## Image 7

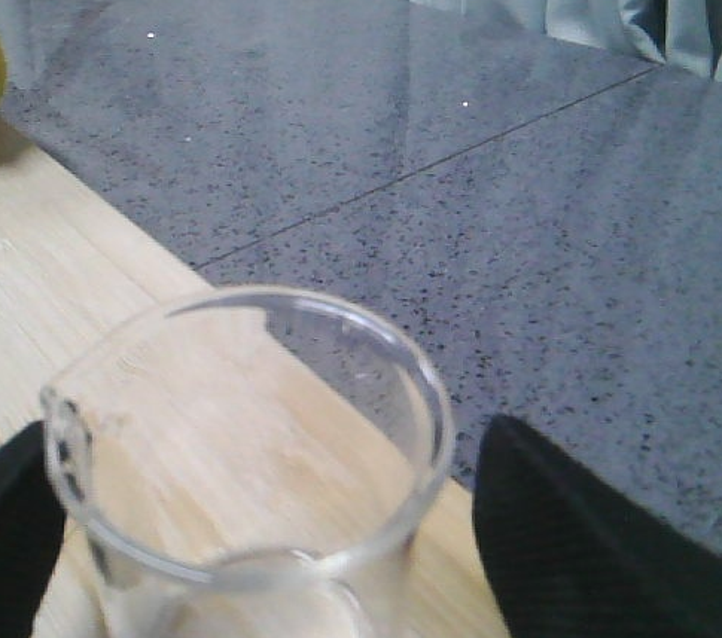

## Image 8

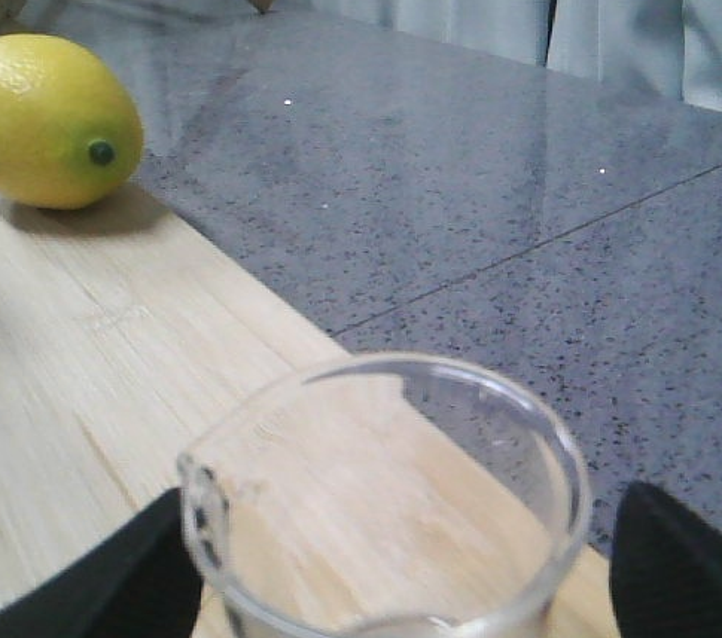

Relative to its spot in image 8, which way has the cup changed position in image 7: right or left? left
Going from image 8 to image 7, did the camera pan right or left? right
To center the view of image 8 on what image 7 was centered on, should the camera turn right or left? right
